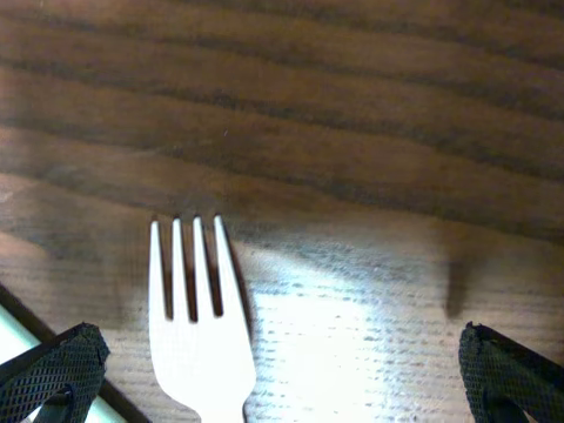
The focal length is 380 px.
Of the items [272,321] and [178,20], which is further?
[272,321]

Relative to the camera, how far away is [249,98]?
0.085 meters

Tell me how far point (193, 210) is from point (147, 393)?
2.35 inches

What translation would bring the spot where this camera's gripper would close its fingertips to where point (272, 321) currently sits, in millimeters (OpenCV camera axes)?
(-1, -4, 9)

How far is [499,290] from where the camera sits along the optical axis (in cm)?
10.2

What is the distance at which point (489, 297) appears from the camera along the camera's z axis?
103mm

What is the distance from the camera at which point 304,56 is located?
82 mm

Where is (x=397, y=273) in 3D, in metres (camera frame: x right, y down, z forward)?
(0.030, 0.016, 0.100)

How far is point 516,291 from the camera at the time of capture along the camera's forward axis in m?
0.102

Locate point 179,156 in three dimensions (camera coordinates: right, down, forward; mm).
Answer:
(-24, -13, 89)

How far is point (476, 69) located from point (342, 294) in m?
0.062

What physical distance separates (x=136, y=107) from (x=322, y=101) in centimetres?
4.2

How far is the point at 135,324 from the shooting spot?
0.104m

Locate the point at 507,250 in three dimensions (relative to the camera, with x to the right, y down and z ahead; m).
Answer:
(0.058, 0.010, 0.098)

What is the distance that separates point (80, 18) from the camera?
0.079 m

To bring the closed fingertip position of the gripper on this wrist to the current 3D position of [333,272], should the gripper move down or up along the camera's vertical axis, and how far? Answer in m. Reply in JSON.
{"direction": "up", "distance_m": 0.018}

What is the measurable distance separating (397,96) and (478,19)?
0.022m

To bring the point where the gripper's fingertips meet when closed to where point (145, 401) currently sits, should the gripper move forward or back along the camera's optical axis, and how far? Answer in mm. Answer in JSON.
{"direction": "forward", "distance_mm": 17}

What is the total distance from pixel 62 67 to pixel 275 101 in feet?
0.155

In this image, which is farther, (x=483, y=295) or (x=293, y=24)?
(x=483, y=295)

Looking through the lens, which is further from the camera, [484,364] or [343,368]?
[343,368]

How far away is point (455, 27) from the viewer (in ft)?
0.266

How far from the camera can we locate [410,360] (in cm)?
10.9

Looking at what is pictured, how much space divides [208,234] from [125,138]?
0.098ft

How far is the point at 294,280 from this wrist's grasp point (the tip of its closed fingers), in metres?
0.017
